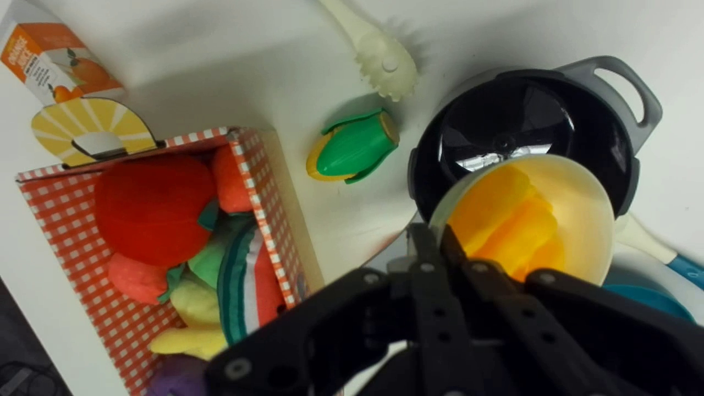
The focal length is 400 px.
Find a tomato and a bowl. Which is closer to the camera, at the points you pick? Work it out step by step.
Tomato: pixel (151, 205), depth ≈ 26.6 cm
Bowl: pixel (584, 220), depth ≈ 18.8 cm
Compare the depths: 18.8 < 26.6
Closer: bowl
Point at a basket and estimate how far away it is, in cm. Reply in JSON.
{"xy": [269, 204], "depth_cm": 27.6}
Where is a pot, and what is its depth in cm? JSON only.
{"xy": [506, 117], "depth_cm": 28.8}
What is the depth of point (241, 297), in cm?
29.4
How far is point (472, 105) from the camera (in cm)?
29.0
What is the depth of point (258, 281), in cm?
29.3
